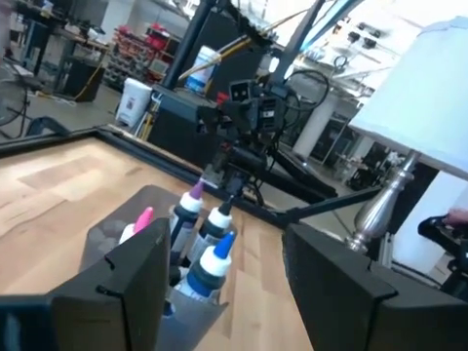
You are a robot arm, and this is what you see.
Give me the side offset to the bottles near <208, 254>, measured from the fingertips.
=> Left: 0.4 cm.
From the camera, how far is the bottles near <208, 254>?
=> 29.9 cm.
